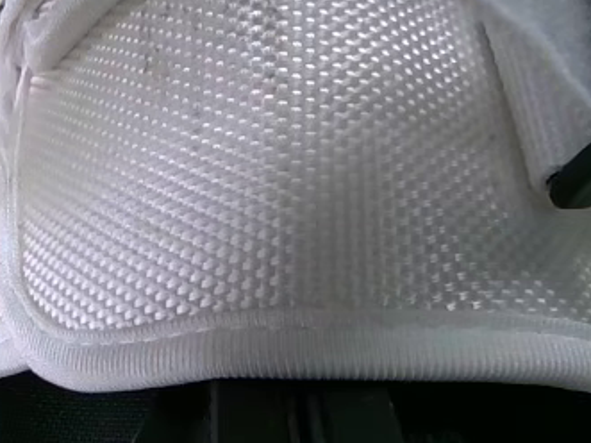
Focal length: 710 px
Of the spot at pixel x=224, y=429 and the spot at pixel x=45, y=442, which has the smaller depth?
spot at pixel x=224, y=429
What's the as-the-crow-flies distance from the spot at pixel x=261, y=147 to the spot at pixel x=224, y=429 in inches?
1
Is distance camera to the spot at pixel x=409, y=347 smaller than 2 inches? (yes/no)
no
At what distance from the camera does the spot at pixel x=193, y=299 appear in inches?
3
